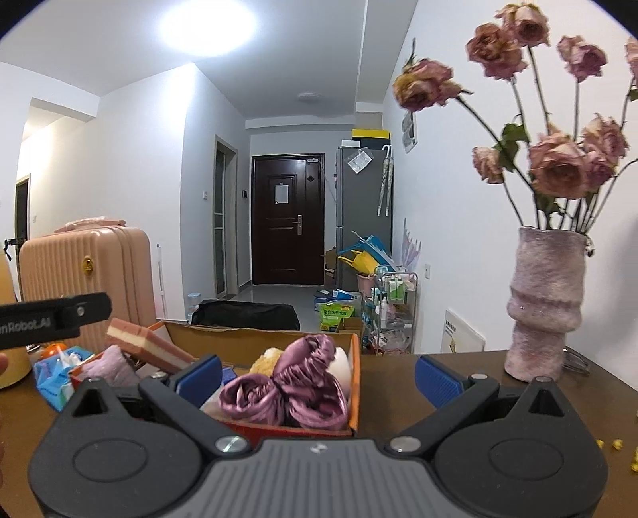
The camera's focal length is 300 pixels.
What's the depth to point (234, 471), in meters?
Answer:
approximately 0.05m
Of point (450, 310) and point (256, 193), which one is farther from the camera?
Answer:
point (256, 193)
How far away from the viewer does point (239, 78) sit, in meters?
Answer:
approximately 2.67m
Point (202, 353) is how far from the camera, in meters?
Answer:
approximately 0.45m
Relative to the camera, is point (270, 157) farther off than point (296, 86)? Yes or no?
Answer:
yes
